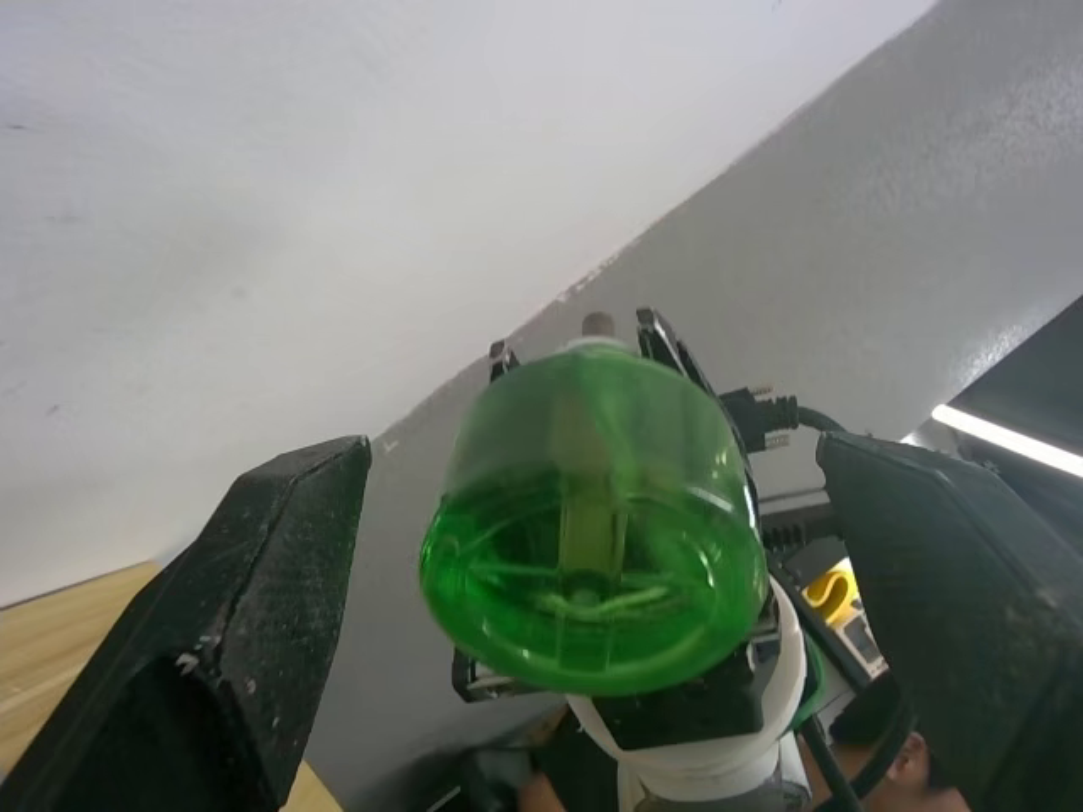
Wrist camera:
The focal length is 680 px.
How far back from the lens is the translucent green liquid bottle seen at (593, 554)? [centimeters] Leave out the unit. 8.6
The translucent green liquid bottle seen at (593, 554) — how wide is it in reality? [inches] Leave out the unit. 1.9
